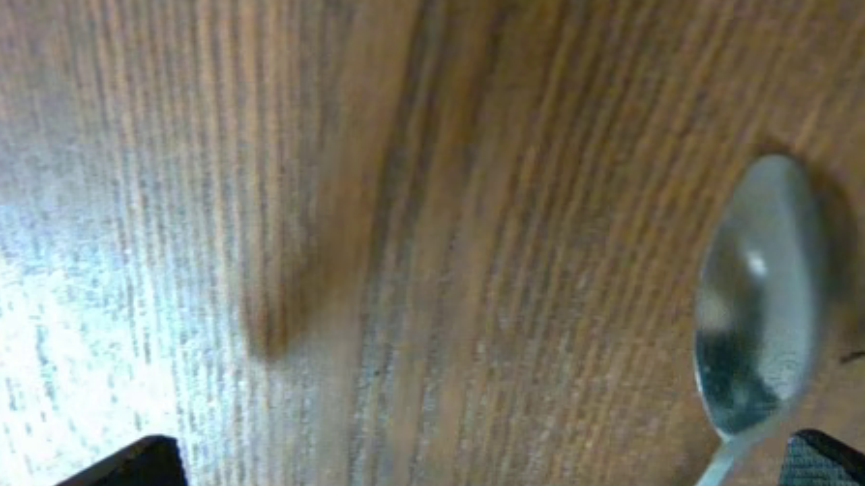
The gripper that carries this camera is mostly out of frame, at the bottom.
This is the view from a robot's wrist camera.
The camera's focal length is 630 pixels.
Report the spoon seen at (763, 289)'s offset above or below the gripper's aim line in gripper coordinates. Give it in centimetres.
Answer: 2.1 centimetres up.
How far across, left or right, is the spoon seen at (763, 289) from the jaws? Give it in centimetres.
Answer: 4.5 centimetres right.
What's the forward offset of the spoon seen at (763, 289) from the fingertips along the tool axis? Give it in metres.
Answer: 0.017 metres.
